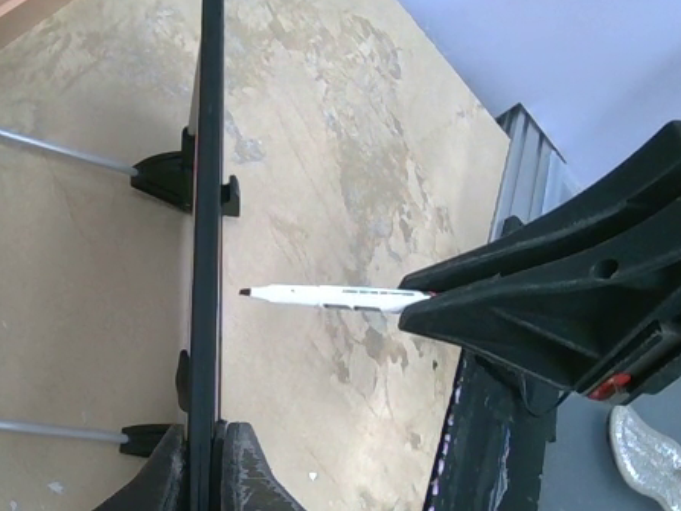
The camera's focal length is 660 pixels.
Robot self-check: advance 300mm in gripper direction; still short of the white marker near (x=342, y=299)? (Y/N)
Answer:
N.
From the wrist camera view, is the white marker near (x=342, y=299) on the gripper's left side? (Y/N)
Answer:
N.
